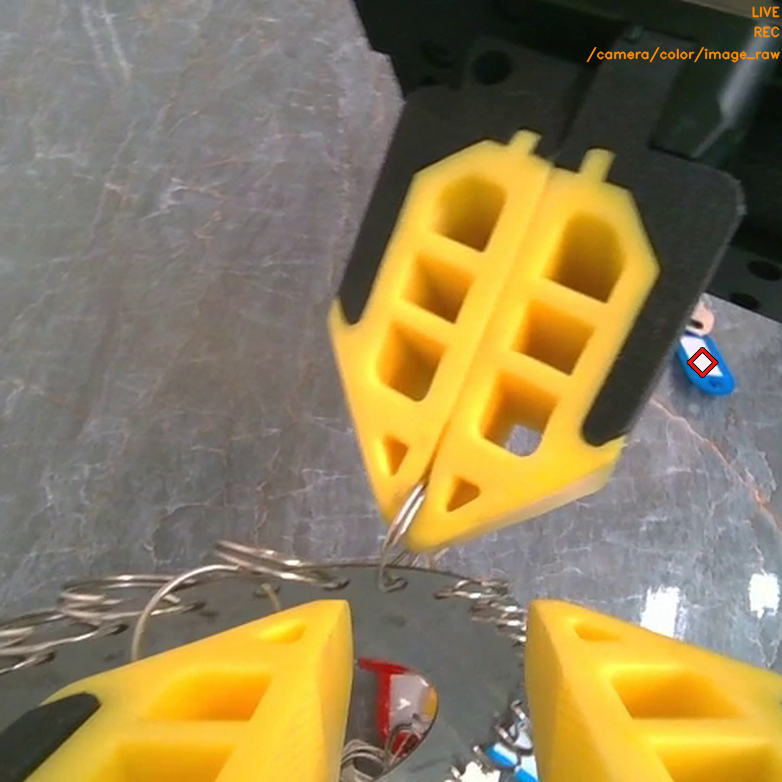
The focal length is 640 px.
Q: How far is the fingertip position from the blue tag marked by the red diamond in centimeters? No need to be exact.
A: 25
